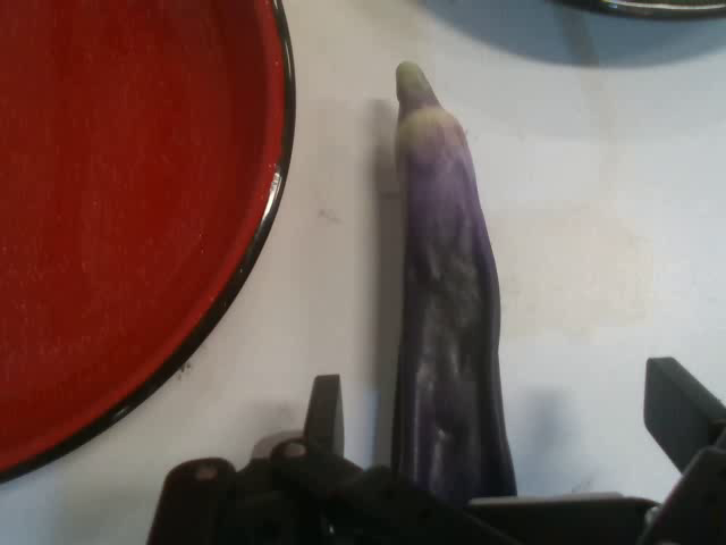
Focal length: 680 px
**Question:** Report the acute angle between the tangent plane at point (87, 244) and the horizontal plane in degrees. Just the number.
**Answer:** 1

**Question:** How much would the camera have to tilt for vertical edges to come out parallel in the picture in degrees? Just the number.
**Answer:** 79

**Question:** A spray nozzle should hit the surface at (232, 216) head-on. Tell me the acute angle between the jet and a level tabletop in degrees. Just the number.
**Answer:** 30

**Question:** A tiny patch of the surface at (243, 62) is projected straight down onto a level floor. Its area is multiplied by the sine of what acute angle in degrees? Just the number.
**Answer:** 36

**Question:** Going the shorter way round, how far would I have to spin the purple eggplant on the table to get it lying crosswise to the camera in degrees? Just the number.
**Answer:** 88

